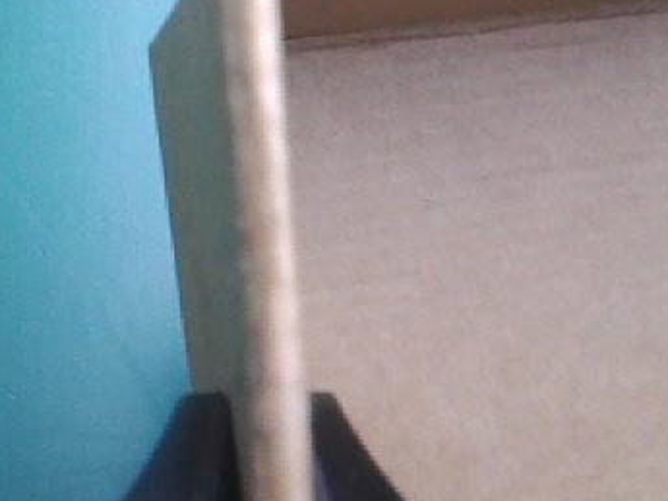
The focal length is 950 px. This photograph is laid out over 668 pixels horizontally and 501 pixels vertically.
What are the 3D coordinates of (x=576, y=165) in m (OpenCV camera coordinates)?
(0.044, -0.016, 0.179)

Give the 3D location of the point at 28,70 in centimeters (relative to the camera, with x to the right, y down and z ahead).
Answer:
(-10.3, -6.1, 31.4)

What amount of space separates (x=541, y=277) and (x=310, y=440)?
86mm

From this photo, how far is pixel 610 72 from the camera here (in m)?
0.18

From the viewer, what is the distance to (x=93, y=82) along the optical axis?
0.32 meters

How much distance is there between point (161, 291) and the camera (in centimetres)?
29.8

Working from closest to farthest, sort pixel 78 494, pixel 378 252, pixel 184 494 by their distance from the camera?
pixel 184 494
pixel 378 252
pixel 78 494

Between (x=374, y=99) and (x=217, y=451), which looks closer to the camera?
(x=217, y=451)

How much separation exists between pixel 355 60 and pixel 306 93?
0.01 metres

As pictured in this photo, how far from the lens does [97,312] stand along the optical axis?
292 millimetres

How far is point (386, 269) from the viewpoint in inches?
6.67

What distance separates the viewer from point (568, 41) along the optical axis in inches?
7.01

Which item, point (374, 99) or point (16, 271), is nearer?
point (374, 99)

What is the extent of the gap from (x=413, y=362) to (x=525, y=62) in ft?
0.19

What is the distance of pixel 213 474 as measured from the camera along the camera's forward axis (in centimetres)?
9.5

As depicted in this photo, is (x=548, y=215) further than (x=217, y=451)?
Yes

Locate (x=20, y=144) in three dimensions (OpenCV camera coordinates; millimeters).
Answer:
(-103, -35, 305)

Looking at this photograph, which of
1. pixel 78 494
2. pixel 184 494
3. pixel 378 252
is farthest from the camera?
pixel 78 494

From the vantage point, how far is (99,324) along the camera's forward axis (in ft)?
0.95

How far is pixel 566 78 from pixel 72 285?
0.17m

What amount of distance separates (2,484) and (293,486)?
20.6cm

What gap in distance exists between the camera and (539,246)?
0.18 m
